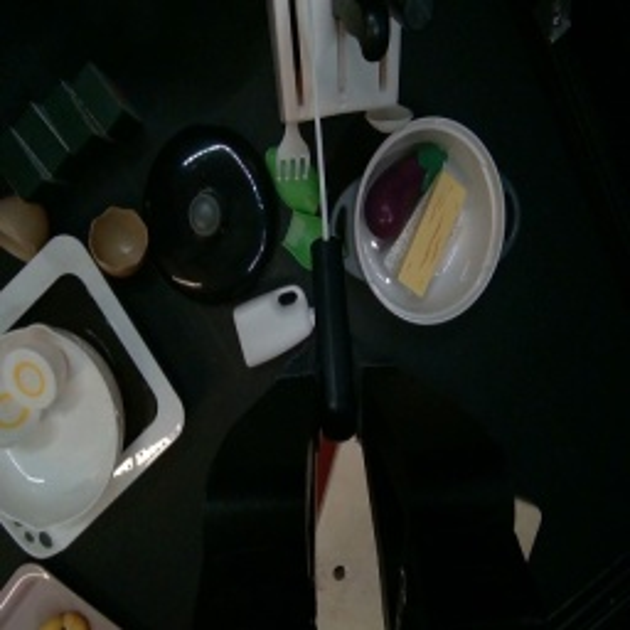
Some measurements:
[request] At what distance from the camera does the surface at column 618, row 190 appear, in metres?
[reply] around 0.341 m
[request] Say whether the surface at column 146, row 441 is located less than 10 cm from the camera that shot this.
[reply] no
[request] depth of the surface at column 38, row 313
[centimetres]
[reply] around 29.9 cm
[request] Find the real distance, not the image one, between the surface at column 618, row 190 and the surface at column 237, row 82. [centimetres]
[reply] around 34.2 cm
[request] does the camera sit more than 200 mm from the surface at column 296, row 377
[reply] no
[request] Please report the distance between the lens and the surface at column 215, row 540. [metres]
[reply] around 0.072 m
